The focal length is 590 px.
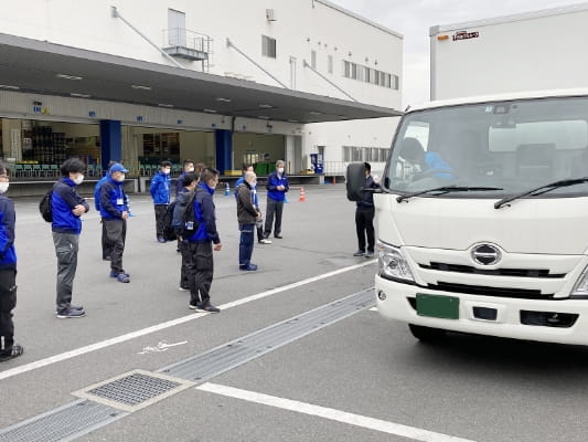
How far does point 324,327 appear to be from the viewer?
625cm

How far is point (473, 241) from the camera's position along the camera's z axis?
14.3 feet

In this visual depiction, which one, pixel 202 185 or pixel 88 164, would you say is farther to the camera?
pixel 88 164

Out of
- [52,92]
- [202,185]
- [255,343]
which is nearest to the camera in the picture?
[255,343]

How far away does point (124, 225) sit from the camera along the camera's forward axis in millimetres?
9023

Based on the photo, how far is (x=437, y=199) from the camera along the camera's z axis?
462cm

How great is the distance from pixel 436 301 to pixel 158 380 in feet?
7.57

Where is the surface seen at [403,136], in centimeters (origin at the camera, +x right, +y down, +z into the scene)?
(100, -77, 538)

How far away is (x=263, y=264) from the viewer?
10.3 m

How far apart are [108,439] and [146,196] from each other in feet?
81.2

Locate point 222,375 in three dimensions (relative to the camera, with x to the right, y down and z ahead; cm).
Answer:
(-59, 127, 483)

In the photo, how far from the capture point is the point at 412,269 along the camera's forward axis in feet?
15.4

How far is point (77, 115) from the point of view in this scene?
2965 centimetres

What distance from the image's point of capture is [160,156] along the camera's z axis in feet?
143

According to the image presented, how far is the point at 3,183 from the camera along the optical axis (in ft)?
16.8

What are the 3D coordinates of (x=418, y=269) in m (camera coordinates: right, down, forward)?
(0.98, 0.38, 4.64)

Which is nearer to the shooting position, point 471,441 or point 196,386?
point 471,441

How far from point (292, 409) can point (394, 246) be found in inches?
60.9

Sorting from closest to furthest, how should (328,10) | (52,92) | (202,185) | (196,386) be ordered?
(196,386) < (202,185) < (52,92) < (328,10)

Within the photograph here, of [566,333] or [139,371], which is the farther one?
[139,371]

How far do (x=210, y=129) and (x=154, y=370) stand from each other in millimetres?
34301

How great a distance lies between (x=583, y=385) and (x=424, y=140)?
92.4 inches

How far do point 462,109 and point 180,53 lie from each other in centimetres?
2739
